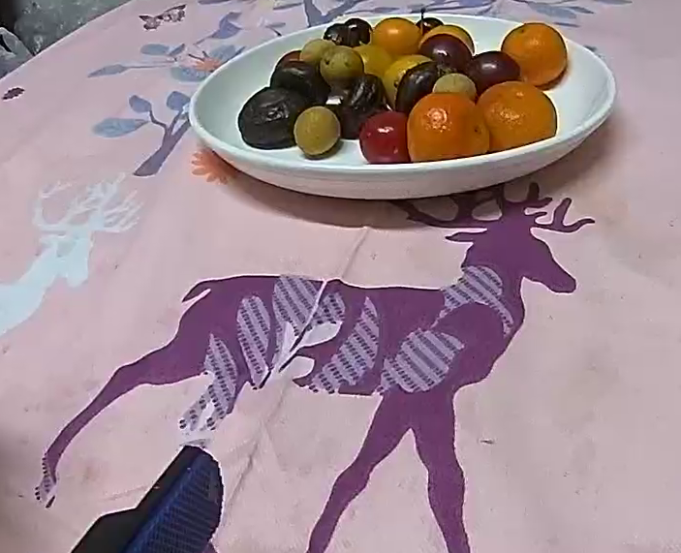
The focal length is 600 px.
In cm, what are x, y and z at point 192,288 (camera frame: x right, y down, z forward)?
(-6.6, 0.5, 26.0)

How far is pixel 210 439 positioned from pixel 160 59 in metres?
0.43

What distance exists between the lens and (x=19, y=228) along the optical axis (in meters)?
0.33

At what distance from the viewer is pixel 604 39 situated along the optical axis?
0.44 meters

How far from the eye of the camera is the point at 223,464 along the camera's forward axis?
0.625 feet

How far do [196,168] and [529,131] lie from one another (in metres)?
0.19

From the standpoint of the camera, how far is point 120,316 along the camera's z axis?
0.26m

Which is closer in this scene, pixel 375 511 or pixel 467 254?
pixel 375 511

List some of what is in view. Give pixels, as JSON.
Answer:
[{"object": "white oval plate", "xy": [584, 99]}]

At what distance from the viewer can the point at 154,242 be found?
0.29 meters

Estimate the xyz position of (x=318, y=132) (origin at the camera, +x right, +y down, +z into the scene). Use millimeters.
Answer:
(-13, -77, 314)

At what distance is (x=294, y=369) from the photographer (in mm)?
217

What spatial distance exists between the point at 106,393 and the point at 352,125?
0.20 metres

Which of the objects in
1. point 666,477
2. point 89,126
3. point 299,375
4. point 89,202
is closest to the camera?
point 666,477

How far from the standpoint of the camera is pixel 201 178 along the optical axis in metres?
0.33

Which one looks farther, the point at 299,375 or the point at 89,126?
the point at 89,126

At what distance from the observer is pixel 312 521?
0.17 m

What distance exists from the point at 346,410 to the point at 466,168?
0.378 ft
